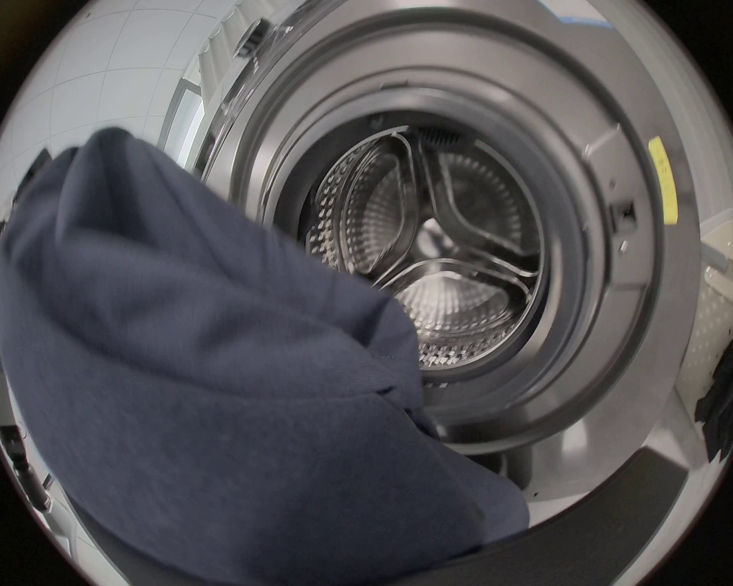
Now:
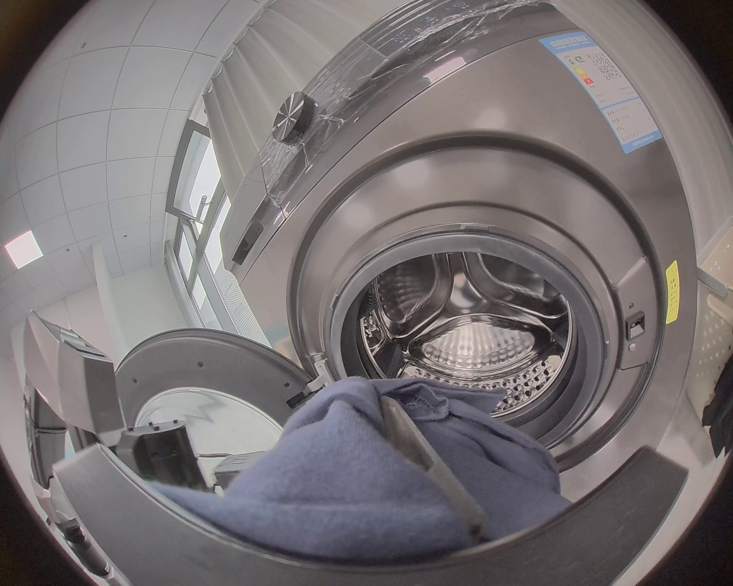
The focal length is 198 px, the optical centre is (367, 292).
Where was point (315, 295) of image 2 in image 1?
[249, 197]
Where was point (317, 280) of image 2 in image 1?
[251, 179]
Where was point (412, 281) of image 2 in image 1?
[378, 224]
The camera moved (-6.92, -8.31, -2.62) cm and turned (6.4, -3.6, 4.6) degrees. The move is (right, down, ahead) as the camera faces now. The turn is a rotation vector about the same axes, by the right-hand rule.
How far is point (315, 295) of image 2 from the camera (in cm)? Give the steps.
Same point in image 1: (249, 197)
Lens distortion: too large to triangulate
Depth ≈ 24.9 cm
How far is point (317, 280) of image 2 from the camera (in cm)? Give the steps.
Same point in image 1: (251, 179)
Lens distortion: too large to triangulate
Depth ≈ 23.9 cm
